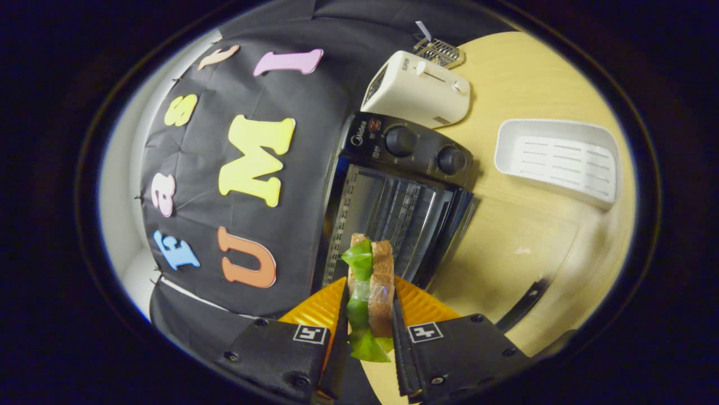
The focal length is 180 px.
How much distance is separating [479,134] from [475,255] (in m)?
0.216

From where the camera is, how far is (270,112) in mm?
493

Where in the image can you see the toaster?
(419, 90)

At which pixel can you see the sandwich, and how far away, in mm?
(371, 287), 103 mm

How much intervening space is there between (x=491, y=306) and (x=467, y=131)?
31.9cm

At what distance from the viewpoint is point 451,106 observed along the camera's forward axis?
0.710 feet

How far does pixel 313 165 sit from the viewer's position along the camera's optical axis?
22.59 inches

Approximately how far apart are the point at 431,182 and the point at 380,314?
0.168 meters

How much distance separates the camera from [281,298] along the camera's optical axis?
70.0 centimetres

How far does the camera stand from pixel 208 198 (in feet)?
1.808

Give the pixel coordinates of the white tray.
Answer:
[556,160]

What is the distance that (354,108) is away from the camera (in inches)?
20.53

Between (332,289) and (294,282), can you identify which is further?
(294,282)

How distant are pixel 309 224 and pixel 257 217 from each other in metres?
0.211

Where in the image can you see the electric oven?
[393, 207]

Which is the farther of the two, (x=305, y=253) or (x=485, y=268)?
(x=305, y=253)

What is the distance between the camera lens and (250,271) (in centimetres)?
64.5

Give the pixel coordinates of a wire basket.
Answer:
(438, 50)

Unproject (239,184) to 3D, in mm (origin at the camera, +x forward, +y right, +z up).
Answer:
(564, -463, 97)

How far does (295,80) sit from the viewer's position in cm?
45.7

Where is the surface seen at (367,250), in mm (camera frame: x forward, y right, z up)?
(118, 4, -33)
